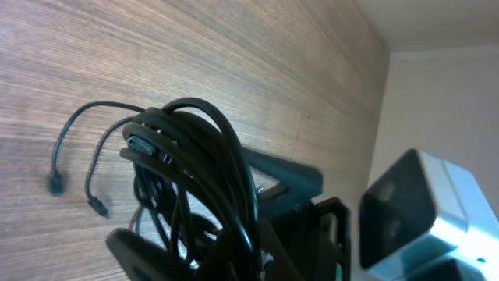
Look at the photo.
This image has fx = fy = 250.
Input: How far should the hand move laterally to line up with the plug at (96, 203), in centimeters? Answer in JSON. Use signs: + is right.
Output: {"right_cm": -14.5}
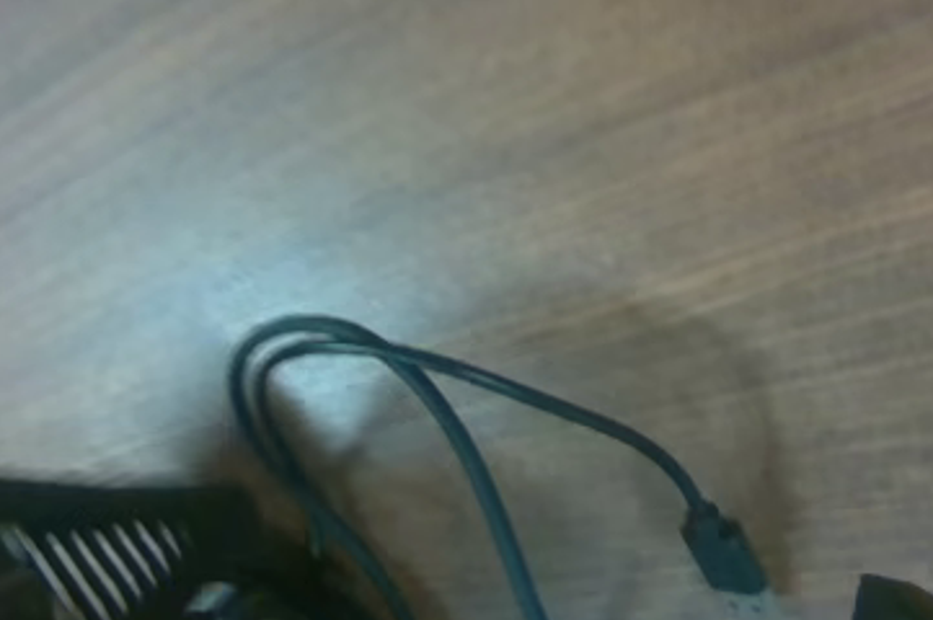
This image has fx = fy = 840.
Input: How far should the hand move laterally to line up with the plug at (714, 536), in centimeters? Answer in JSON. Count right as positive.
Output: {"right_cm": 5.6}
